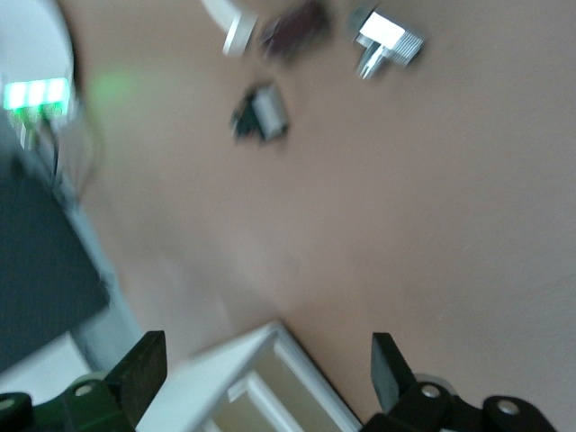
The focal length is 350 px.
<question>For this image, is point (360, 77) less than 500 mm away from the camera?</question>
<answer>yes</answer>
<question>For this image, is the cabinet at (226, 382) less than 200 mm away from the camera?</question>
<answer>no</answer>
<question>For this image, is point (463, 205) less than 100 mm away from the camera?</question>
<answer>no</answer>
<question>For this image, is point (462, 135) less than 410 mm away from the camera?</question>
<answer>yes</answer>
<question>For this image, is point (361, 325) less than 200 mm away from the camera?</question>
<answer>no</answer>
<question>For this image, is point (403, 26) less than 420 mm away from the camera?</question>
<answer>yes</answer>
